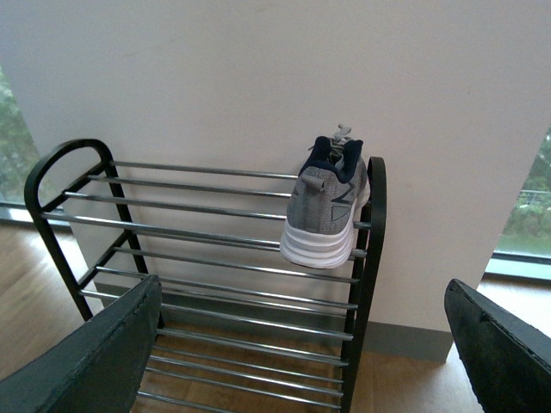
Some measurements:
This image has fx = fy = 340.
What depth would a depth sensor at the camera report for pixel (495, 134)? Use cm. Round it.

51

Any idea how far pixel (379, 35) is from pixel (512, 157)? Use cm. Round it.

28

is pixel (22, 291) nearer to camera compared to pixel (329, 252)

No.

What distance is there between pixel (495, 134) and pixel (329, 252)? Use cm. Round it.

35

closer one? pixel (379, 35) / pixel (36, 308)

pixel (379, 35)

